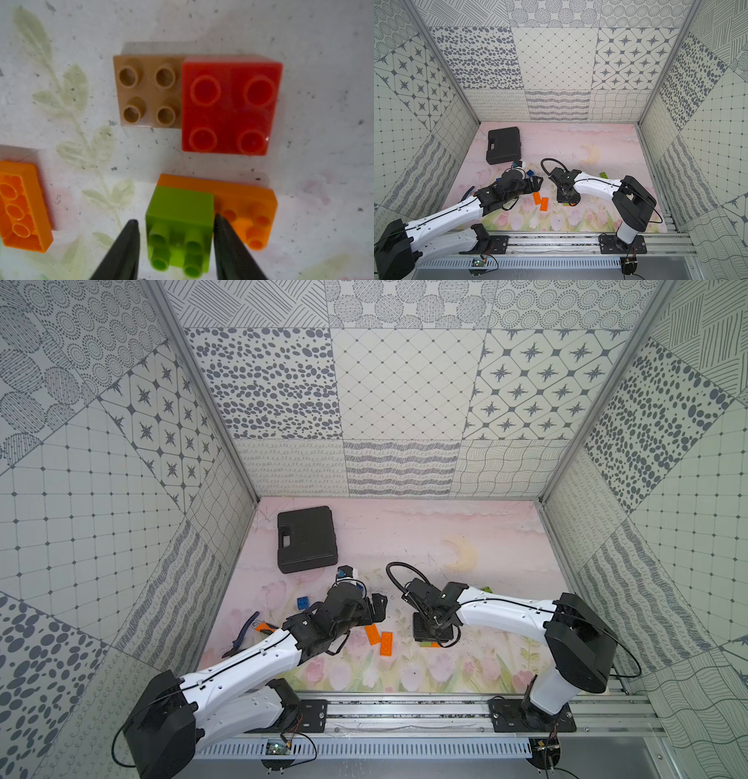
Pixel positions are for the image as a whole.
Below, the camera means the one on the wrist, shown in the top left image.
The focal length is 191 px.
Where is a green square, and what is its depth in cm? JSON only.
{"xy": [178, 213], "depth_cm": 9.1}
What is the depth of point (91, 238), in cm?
14.4
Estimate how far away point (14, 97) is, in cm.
10.7
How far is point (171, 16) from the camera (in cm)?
8.3
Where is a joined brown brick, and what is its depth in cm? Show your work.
Pixel: (146, 90)
Opposite edges: (149, 55), (149, 127)
Size in pixels = 127 - 55 = 72 px
Real size: about 3.1 cm
Distance = focal length * real size / size in pixels = 191 * 3.1 / 72 = 8.2 cm
